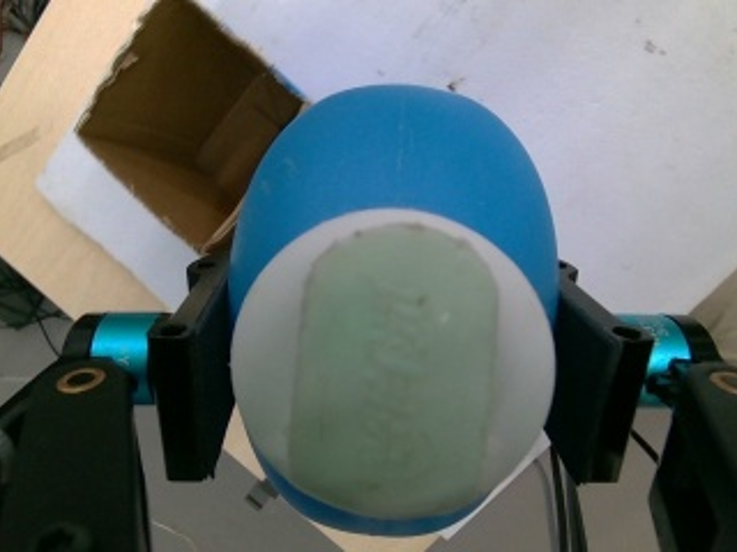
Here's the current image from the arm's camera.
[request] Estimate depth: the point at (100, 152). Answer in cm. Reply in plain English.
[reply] Along the camera's viewing axis, the point at (100, 152) is 26.6 centimeters out.
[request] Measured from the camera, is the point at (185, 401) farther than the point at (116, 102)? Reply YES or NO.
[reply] NO
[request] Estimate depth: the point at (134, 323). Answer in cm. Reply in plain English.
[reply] The distance between the lens and the point at (134, 323) is 8.4 centimeters.
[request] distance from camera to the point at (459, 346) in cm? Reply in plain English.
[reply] Relative to the camera, the point at (459, 346) sits at a depth of 6.8 centimeters.
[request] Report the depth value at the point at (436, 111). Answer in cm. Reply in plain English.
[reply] Seen from the camera, the point at (436, 111) lies at a depth of 9.0 centimeters.
